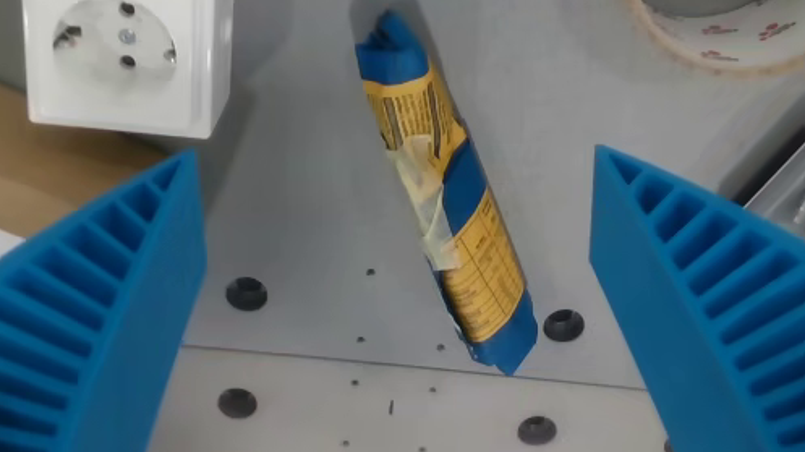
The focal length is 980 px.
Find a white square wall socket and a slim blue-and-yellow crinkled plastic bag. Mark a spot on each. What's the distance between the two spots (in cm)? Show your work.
White square wall socket: at (127, 0), depth: about 32.6 cm
Slim blue-and-yellow crinkled plastic bag: at (465, 240), depth: about 37.6 cm
Difference across the image: about 14.3 cm
Depth difference = 37.6 - 32.6 = 5.0 cm
Total distance = sqrt(difference across the image^2 + depth difference^2) = sqrt(14.3^2 + 5.0^2) = 15.1 cm
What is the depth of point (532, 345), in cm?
40.9
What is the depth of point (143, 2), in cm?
31.6
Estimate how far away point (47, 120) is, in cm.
33.5
